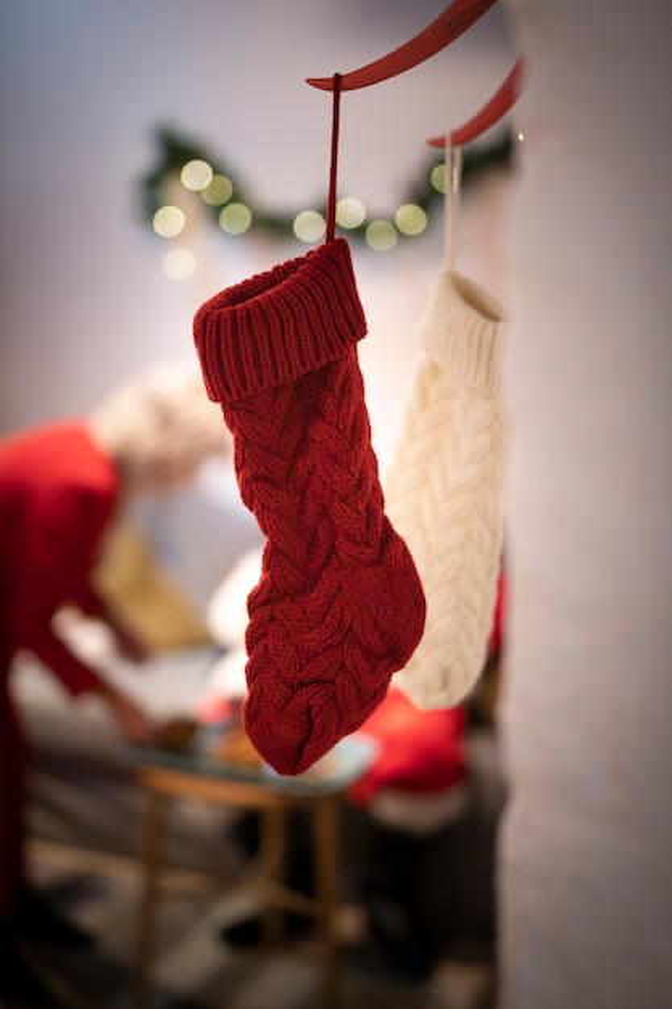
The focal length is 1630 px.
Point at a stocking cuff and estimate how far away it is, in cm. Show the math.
Position in the image: (279, 324)
Edges: (203, 373), (353, 276)
Apparent size = √((353 - 203)² + (373 - 276)²) = 179 px
Actual size ≈ 14.9 cm
Depth = focal length × actual size / apparent size = 1630 × 14.9 / 179 = 135.7 cm
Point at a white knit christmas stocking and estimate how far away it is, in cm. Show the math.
Position in the image: (452, 487)
Edges: (445, 706), (458, 274)
Apparent size = √((458 - 445)² + (706 - 274)²) = 432 px
Actual size ≈ 40.8 cm
Depth = focal length × actual size / apparent size = 1630 × 40.8 / 432 = 153.9 cm
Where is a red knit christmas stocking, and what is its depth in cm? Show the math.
Position in the image: (310, 505)
Edges: (286, 263), (334, 742)
Apparent size = √((334 - 286)² + (742 - 263)²) = 481 px
Actual size ≈ 41.1 cm
Depth = focal length × actual size / apparent size = 1630 × 41.1 / 481 = 139.3 cm
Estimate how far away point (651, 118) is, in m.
1.64
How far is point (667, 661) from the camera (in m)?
1.78
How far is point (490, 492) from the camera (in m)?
1.53
